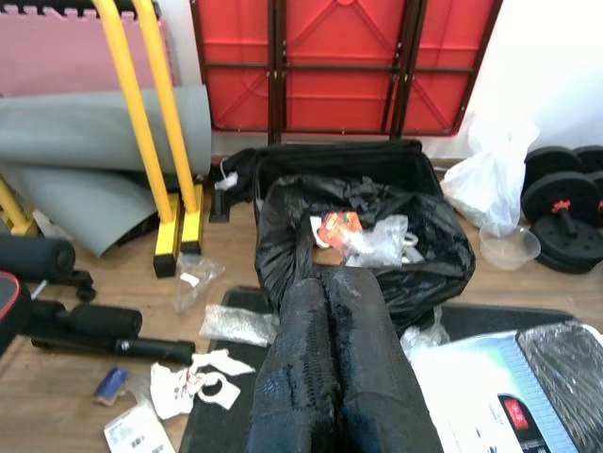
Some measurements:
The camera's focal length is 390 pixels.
The distance from the bag at x=363, y=245 to the point at x=501, y=148 is 0.652 m.
The distance from the point at x=266, y=243 to the point at x=96, y=438 is 0.527 m.
The distance from the point at x=365, y=159 to the point at x=21, y=263 is 0.828 m.
The distance from the point at x=28, y=164 to the point at x=76, y=164 is 0.114 m.
Of the point at x=76, y=164 and the point at x=266, y=243, the one with the larger depth is the point at x=76, y=164.
The estimated depth of the bag at x=363, y=245 from the camera is 0.922 m.
Judging by eye, the point at x=96, y=438 is 0.780 m from the camera.
Of the two, the point at x=21, y=263 and the point at x=28, y=164, the one nearest the camera is the point at x=21, y=263.
